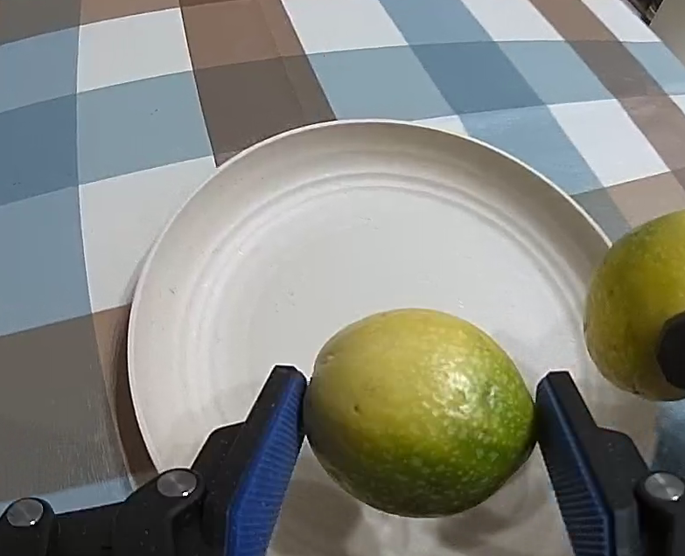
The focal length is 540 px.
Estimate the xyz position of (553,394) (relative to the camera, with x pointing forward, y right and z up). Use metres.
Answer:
(0.105, 0.043, -0.025)

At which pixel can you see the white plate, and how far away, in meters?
(340,253), 0.218 meters

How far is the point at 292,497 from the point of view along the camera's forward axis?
0.17 m

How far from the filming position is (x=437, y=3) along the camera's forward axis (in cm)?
33.6

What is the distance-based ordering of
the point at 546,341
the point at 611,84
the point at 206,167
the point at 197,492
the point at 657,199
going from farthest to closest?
the point at 611,84 > the point at 657,199 > the point at 206,167 > the point at 546,341 > the point at 197,492

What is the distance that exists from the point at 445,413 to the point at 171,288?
4.70 inches

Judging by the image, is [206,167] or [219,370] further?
[206,167]

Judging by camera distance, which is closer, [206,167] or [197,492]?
[197,492]

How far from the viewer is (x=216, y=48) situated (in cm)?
27.9

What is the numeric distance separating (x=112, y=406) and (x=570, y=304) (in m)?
0.19

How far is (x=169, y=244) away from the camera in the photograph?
0.610ft

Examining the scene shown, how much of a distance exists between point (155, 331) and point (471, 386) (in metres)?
0.11

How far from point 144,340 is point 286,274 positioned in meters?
0.06

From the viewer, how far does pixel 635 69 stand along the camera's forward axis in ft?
1.13

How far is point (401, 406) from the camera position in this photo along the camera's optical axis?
10.1 cm

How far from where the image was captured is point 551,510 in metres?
0.17

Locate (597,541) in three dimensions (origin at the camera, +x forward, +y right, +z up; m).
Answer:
(0.072, 0.039, -0.044)

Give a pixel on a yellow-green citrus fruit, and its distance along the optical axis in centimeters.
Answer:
(423,409), 10.0 centimeters

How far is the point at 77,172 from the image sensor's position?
226mm
